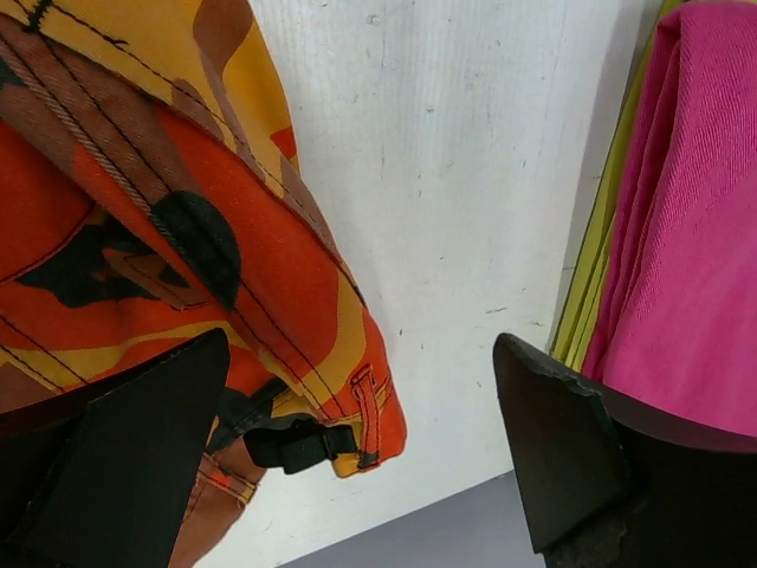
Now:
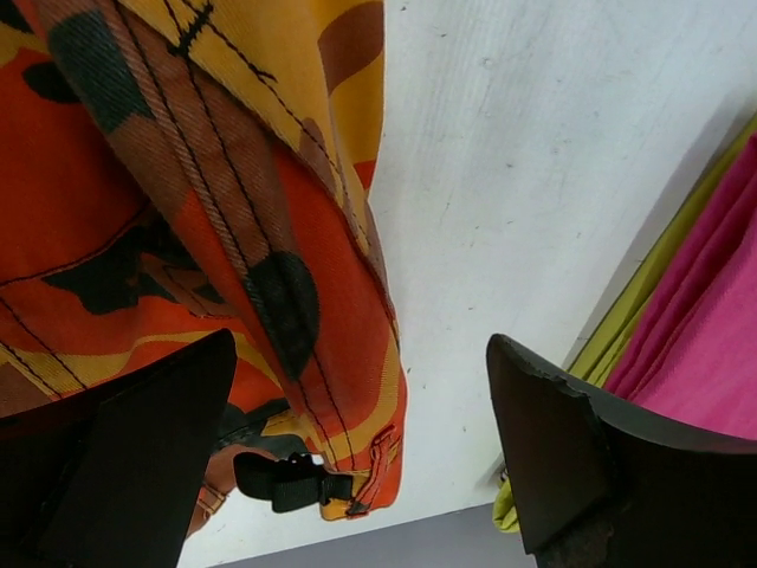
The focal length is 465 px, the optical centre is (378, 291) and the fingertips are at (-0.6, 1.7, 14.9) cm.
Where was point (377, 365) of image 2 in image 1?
[324, 299]
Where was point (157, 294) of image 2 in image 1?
[138, 294]
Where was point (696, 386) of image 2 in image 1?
[683, 280]
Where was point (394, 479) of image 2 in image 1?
[396, 425]
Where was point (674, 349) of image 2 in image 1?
[647, 250]
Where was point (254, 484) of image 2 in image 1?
[266, 455]
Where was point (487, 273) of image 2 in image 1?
[446, 220]
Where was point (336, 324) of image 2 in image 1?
[259, 255]
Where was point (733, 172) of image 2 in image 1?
[652, 63]
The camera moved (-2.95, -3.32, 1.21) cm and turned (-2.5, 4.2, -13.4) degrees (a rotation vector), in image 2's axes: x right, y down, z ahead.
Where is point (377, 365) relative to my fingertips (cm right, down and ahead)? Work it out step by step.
Same point in image 1: (324, 299)
Lens distortion: small
Without the rotation = (324, 299) rotated by (2.5, -4.2, 13.4) degrees = (291, 262)
Disparity in y = 262 - 365 = -103 px
Pixels from centre = 262 - 291 = -29 px
Depth = (focal length · move down - pixels from centre · move ahead) / disparity = (465 · (-3.32) - (-29) · 1.21) / (-103) = (-1543.8 - (-35.09)) / (-103) = -1508.71 / (-103) = 14.6 cm
Right of the camera = (x - centre x) · depth / focal length = (377 - 378) · 14.6 / 465 = 0.0 cm
Down from the camera = (y - centre y) · depth / focal length = (365 - 291) · 14.6 / 465 = 2.3 cm
Offset = (right, down, depth) - fingertips = (0.0, 2.3, 14.6) - (-0.6, 1.7, 14.9) = (0.6, 0.6, -0.3) cm
Is that point where the fingertips would close? yes
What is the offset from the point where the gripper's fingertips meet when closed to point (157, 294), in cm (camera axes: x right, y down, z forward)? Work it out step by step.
Same point in image 1: (138, 294)
Lens distortion: small
Without the rotation = (138, 294) rotated by (2.5, -4.2, 13.4) degrees = (101, 211)
Disparity in y = 211 - 294 = -83 px
Pixels from centre = 211 - 291 = -80 px
Depth = (focal length · move down - pixels from centre · move ahead) / disparity = (465 · (-3.32) - (-80) · 1.21) / (-83) = (-1543.8 - (-96.8)) / (-83) = -1447 / (-83) = 17.4 cm
Right of the camera = (x - centre x) · depth / focal length = (157 - 378) · 17.4 / 465 = -8.3 cm
Down from the camera = (y - centre y) · depth / focal length = (294 - 291) · 17.4 / 465 = 0.1 cm
Offset = (right, down, depth) - fingertips = (-8.3, 0.1, 17.4) - (-0.6, 1.7, 14.9) = (-7.7, -1.6, 2.5) cm
Is that point where the fingertips would close? no
